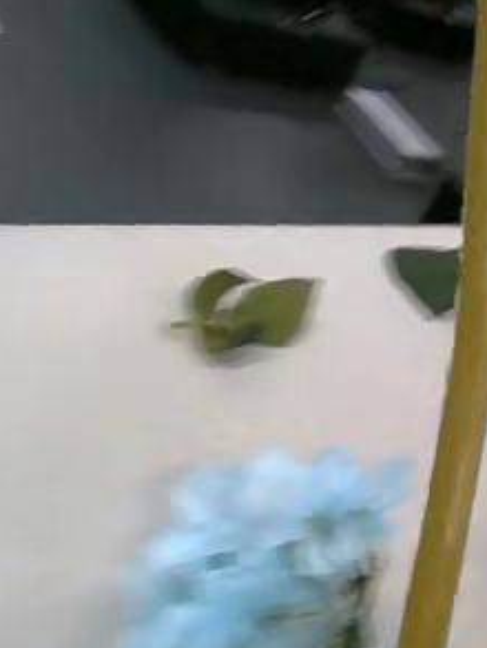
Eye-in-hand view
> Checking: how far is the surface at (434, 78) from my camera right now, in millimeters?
roughly 3859 millimetres
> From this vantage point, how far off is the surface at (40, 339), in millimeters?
roughly 477 millimetres
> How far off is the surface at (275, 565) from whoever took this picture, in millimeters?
roughly 333 millimetres
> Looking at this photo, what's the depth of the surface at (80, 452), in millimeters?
roughly 428 millimetres
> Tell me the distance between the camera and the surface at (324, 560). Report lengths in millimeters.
roughly 337 millimetres
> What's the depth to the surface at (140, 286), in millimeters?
roughly 551 millimetres
